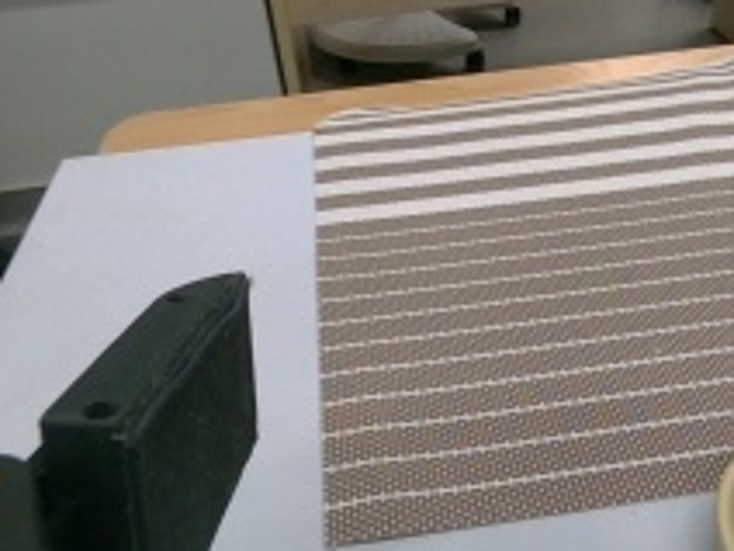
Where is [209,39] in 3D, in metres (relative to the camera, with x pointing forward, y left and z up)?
(1.373, 0.279, 0.422)

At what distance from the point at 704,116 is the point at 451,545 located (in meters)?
0.266

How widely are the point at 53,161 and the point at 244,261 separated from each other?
133.2cm

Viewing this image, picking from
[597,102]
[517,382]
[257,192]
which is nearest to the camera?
[517,382]

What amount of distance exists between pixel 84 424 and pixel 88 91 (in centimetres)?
147.6

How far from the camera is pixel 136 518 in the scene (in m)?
0.069

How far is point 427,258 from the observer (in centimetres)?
29.3

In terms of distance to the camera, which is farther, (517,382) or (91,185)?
(91,185)

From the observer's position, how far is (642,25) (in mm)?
2054

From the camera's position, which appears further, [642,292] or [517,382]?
[642,292]

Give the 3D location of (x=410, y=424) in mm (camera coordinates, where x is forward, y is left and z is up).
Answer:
(227, -14, -45)

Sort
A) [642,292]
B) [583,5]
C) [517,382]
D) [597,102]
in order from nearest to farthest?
[517,382] < [642,292] < [597,102] < [583,5]

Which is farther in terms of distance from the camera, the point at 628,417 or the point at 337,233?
the point at 337,233

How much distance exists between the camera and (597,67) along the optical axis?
0.468 meters

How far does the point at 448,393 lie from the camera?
235 mm

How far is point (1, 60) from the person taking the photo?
1.369 meters

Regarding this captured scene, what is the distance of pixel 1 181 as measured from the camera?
1513 mm

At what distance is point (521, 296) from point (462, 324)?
0.083 ft

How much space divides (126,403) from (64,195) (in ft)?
1.051

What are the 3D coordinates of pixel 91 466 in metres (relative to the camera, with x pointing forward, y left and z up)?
(0.069, 0.024, -0.017)

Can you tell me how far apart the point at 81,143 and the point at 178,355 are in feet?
4.984

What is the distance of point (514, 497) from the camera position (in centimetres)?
20.2

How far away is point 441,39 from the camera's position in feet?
6.051
